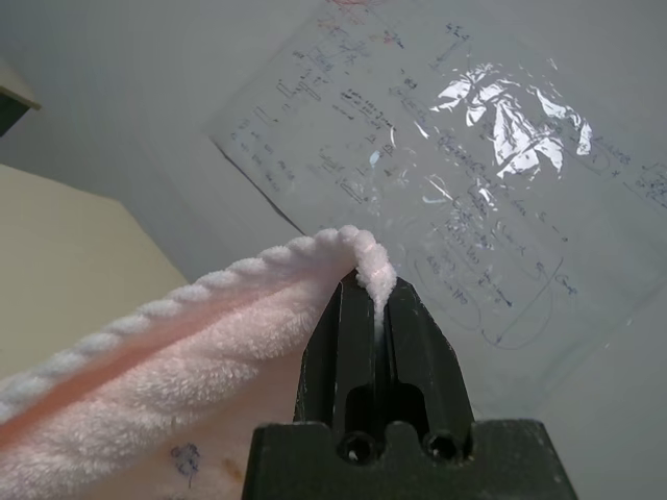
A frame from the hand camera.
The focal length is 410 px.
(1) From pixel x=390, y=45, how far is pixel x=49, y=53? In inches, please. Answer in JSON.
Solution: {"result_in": 49.5}
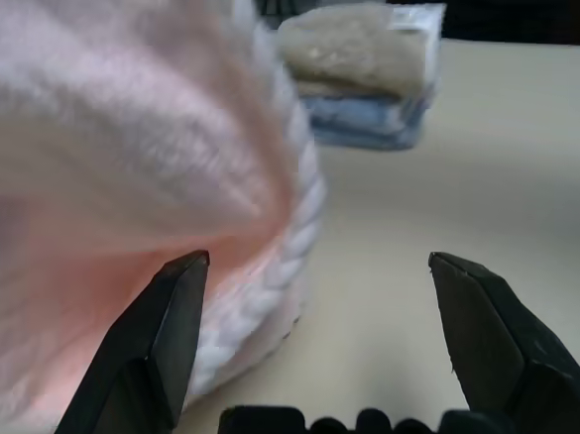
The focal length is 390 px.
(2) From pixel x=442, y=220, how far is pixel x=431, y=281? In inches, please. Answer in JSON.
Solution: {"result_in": 2.3}
